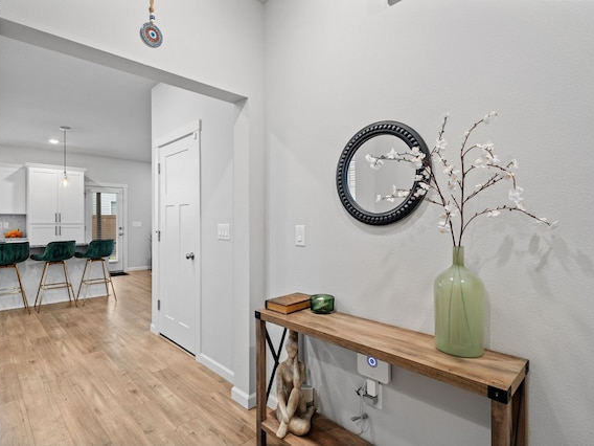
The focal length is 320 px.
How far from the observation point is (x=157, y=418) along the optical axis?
206 centimetres

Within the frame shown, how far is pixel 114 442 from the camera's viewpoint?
71.7 inches

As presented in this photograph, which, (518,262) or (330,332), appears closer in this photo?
(518,262)

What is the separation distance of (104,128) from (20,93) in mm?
1373

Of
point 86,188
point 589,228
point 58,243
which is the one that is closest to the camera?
point 589,228

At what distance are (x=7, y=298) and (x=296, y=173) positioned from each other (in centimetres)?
510

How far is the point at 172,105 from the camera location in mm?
3296

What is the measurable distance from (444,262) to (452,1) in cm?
109

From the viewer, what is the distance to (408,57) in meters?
1.50

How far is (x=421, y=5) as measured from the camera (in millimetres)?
1455

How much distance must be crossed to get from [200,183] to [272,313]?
1595 millimetres

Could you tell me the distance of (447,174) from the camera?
1.36m

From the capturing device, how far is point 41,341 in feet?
10.9

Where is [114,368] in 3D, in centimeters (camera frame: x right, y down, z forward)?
(-159, 126, 274)

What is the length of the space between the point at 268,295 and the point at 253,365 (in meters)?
0.48

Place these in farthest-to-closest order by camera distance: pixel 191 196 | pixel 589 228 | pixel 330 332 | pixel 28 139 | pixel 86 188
pixel 86 188
pixel 28 139
pixel 191 196
pixel 330 332
pixel 589 228

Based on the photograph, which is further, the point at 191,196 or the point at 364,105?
the point at 191,196

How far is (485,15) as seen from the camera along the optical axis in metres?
1.28

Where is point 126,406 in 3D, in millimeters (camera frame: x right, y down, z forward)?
(-1178, 1261, 2169)

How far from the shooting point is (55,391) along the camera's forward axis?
2.35 metres

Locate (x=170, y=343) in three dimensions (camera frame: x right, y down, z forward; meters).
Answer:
(-1.31, 1.26, 3.30)

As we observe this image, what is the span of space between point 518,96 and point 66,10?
6.27 feet

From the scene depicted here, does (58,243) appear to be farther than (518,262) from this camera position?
Yes
